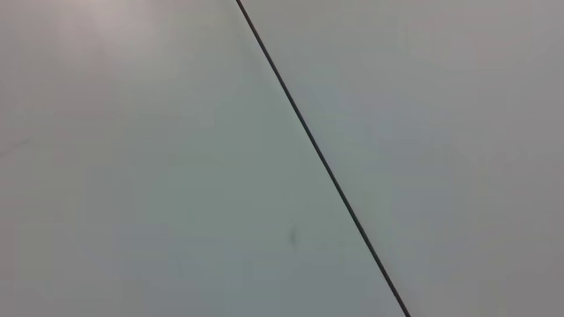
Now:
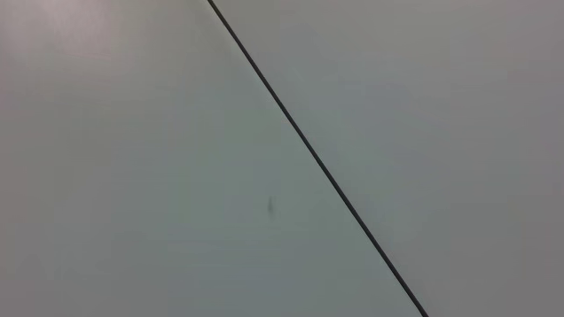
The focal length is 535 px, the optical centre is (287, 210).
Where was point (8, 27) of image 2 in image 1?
[60, 38]
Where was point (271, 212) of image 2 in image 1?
[294, 245]
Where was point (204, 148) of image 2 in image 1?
[235, 175]
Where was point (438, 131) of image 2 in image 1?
[463, 183]
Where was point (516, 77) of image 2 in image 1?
[545, 137]
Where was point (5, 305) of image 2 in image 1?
[32, 308]
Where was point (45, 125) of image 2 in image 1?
[87, 137]
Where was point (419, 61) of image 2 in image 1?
[451, 112]
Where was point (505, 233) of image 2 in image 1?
[519, 290]
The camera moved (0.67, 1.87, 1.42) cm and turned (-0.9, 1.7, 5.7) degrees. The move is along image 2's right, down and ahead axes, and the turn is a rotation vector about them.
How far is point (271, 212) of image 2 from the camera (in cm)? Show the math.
Match in image 1: (294, 245)
Lens distortion: small
With the camera's turn undone = (294, 245) rotated by (0.9, -1.7, -5.7) degrees = (281, 237)
Shift in y = 237 - 212 = 25 px
Pixels from centre = 237 - 210 = 27 px
Depth = (focal length * move down - pixels from centre * move ahead) / shift = (535 * 1.87 - 27 * 1.42) / 25 = (1000.45 - 38.34) / 25 = 962.11 / 25 = 38.5 cm
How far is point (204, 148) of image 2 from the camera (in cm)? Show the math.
Match in image 1: (235, 175)
Lens distortion: small
With the camera's turn undone = (235, 175) rotated by (0.9, -1.7, -5.7) degrees = (215, 173)
Shift in y = 173 - 148 = 25 px
Pixels from centre = 173 - 210 = -37 px
Depth = (focal length * move down - pixels from centre * move ahead) / shift = (535 * 1.87 - (-37) * 1.42) / 25 = (1000.45 - (-52.54)) / 25 = 1052.99 / 25 = 42.1 cm
